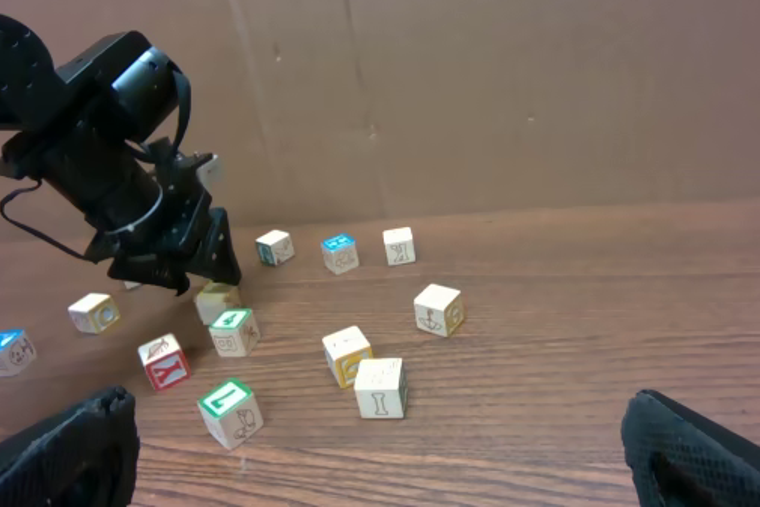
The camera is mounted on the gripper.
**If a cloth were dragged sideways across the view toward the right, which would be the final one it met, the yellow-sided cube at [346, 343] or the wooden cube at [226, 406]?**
the yellow-sided cube

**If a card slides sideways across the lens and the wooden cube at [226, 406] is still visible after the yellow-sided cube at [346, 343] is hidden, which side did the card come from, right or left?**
right

